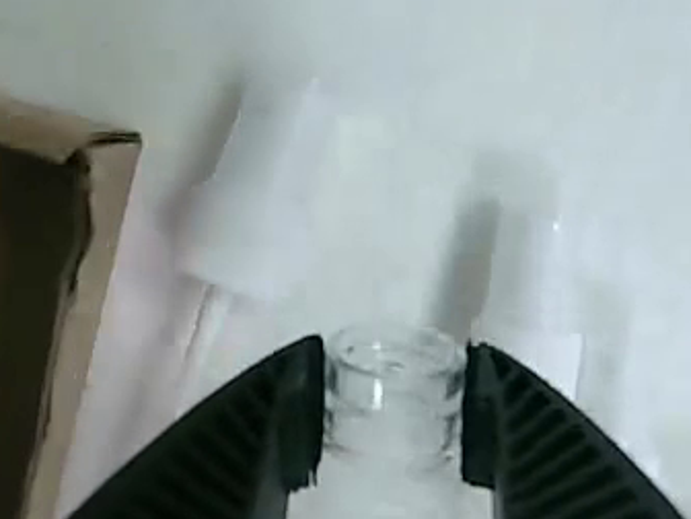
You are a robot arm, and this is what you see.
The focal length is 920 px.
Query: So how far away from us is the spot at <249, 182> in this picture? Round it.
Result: about 18 cm
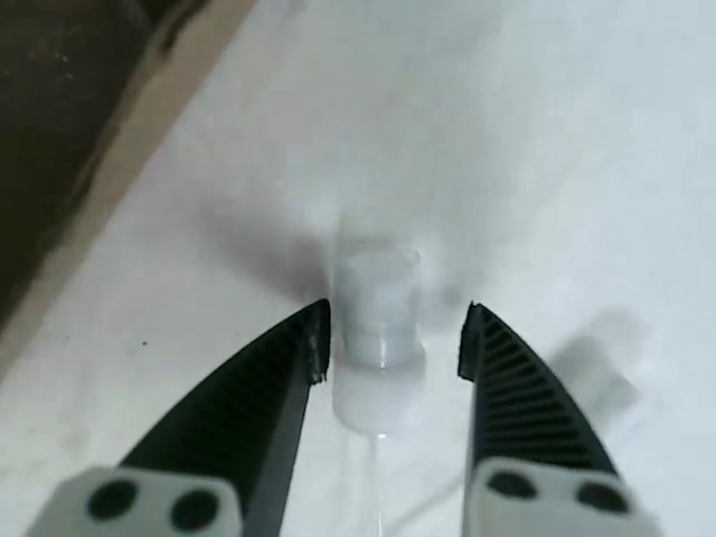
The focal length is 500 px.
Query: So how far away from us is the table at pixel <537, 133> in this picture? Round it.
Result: about 12 cm
